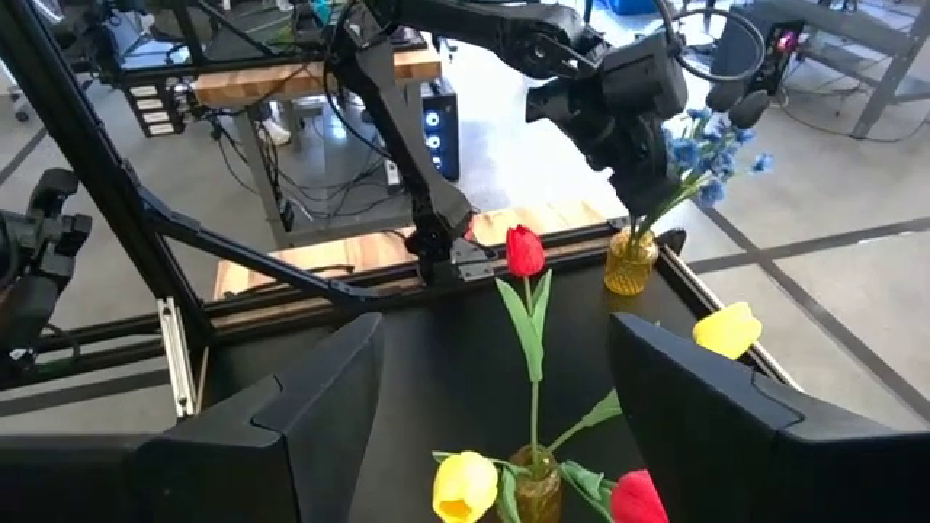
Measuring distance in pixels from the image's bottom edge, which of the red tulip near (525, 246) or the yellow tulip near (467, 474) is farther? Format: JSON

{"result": "the red tulip"}

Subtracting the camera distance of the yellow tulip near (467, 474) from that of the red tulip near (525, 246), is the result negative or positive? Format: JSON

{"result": "positive"}

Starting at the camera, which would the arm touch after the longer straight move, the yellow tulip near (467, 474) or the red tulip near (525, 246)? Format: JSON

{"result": "the red tulip"}

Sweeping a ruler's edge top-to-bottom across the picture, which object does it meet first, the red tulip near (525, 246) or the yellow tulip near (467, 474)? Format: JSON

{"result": "the red tulip"}

